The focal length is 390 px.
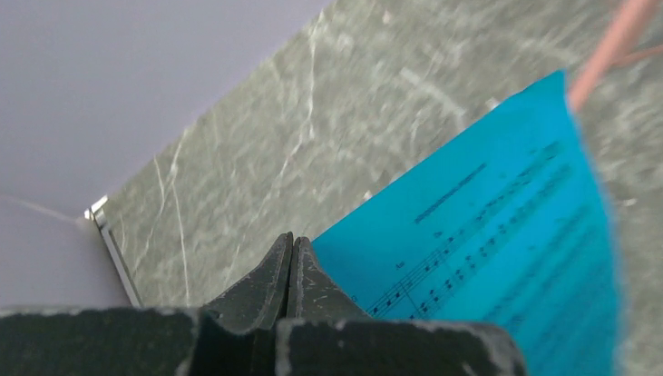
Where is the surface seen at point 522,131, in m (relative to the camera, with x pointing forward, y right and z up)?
(0.212, 0.101, 0.030)

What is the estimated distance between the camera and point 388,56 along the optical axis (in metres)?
0.521

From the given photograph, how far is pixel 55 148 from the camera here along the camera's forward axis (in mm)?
498

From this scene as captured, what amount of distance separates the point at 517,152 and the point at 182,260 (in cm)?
44.4

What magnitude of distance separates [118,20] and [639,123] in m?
0.569

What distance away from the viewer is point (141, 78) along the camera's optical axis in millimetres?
501

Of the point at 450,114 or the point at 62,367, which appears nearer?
the point at 62,367

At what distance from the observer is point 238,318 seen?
7.2cm

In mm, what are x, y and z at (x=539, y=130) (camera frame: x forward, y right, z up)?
(218, 112, 31)

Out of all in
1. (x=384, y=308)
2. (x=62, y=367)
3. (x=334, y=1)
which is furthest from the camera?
(x=334, y=1)

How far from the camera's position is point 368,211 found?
0.169 meters

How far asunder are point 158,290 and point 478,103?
47.1 cm

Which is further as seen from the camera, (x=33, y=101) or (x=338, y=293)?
(x=33, y=101)

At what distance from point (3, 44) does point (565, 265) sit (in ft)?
1.747

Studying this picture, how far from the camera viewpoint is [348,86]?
52.5cm

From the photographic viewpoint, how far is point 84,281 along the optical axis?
511mm

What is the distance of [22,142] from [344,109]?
407 millimetres

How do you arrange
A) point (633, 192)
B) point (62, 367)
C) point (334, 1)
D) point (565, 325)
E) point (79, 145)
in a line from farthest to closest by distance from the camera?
point (334, 1), point (79, 145), point (633, 192), point (565, 325), point (62, 367)

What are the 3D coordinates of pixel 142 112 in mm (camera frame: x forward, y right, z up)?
(534, -263, 105)

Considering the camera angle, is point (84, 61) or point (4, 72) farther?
point (84, 61)

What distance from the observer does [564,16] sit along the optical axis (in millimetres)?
468

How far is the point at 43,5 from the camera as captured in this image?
0.386 meters

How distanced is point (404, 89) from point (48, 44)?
16.15 inches
